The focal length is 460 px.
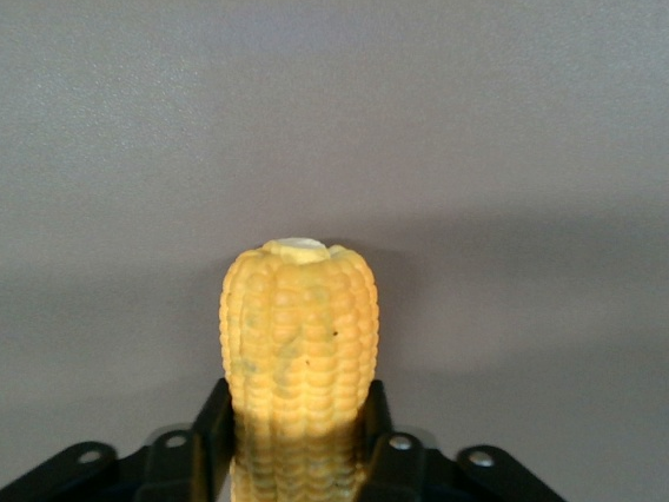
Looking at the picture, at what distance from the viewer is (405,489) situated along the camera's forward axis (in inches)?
3.70

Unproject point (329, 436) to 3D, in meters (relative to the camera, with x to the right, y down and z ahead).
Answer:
(-0.002, 0.054, 0.134)

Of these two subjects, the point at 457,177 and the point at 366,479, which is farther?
the point at 457,177

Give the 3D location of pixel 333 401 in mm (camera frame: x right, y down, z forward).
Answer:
(0, 44, 134)

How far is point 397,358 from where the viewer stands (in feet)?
0.56

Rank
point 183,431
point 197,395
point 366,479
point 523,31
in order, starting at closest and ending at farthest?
point 366,479 < point 183,431 < point 523,31 < point 197,395

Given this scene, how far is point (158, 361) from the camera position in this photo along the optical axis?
17.4 cm

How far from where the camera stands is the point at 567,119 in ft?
0.51

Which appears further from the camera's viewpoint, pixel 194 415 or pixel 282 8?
pixel 194 415

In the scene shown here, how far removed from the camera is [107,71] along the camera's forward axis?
0.15 metres

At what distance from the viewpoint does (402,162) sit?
15.9 cm

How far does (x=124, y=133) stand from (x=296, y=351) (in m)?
0.10

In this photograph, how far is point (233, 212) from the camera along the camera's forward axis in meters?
0.16

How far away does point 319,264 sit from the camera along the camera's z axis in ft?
0.43

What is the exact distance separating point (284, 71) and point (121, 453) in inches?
6.27

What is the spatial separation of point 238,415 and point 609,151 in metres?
0.15

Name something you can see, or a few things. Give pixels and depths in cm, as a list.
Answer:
- corn (299, 345): 12.7 cm

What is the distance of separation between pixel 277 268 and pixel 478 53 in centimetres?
9.9
